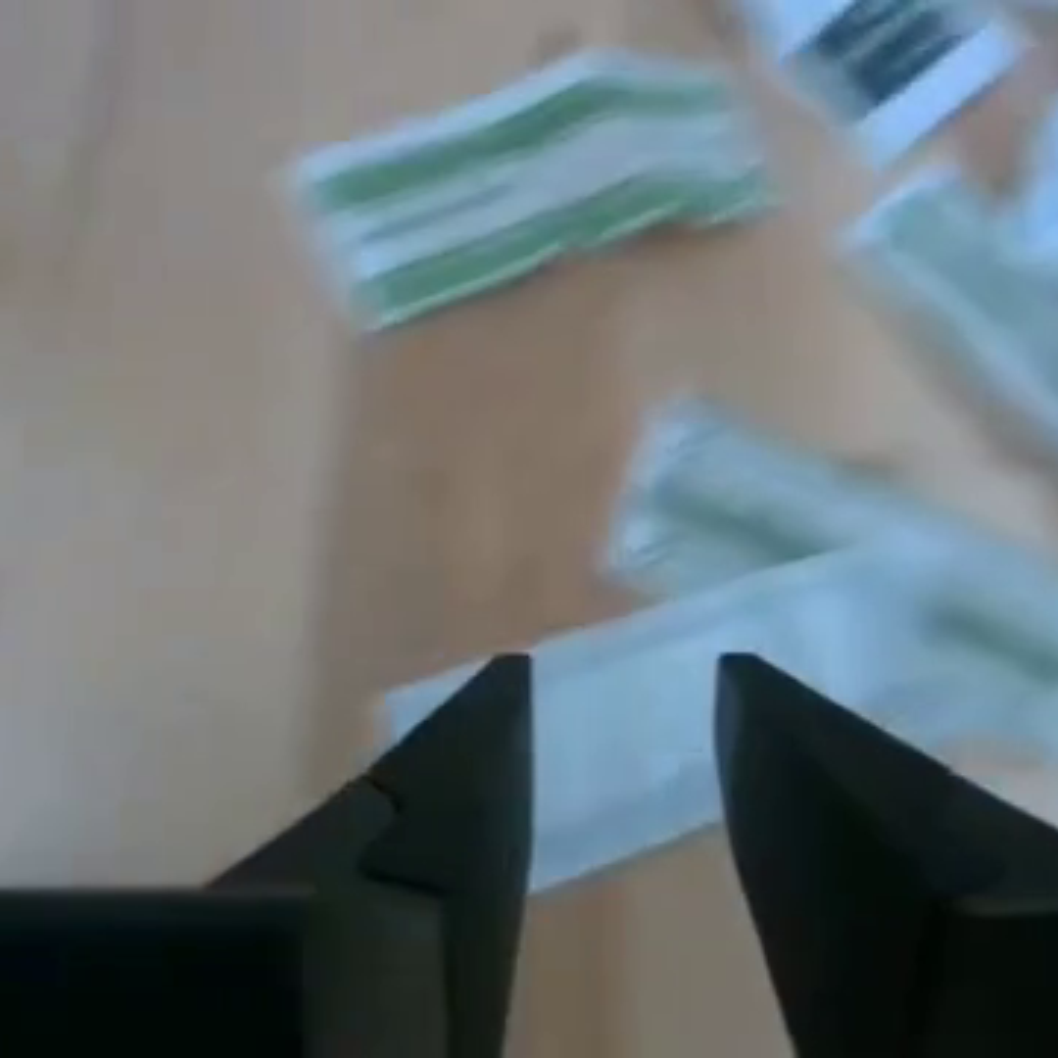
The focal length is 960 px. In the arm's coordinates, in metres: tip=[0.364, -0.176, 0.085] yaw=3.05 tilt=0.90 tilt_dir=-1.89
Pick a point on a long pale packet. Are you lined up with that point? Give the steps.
Long pale packet: at (633, 730)
Spot straight below the gripper: (550, 782)
Offset right in the picture ≈ 0.012 m
Offset up in the picture ≈ 0.009 m
Picture right, in the arm's axes = (cos(yaw), sin(yaw)) = (cos(3.05), sin(3.05)) = (-0.996, 0.091)
Picture up, in the arm's axes = (-sin(yaw), cos(yaw)) = (-0.091, -0.996)
Move = offset right · picture right + offset up · picture up = 0.012 · (-0.996, 0.091) + 0.009 · (-0.091, -0.996) = (-0.013, -0.008) m
Goal = tip + move = (0.364, -0.176) + (-0.013, -0.008) = (0.351, -0.184) m
Length of the move = √((-0.013)² + (-0.008)²) = 0.015 m
Lined up (within 0.02 m)? 0.015 < 0.02, so yes
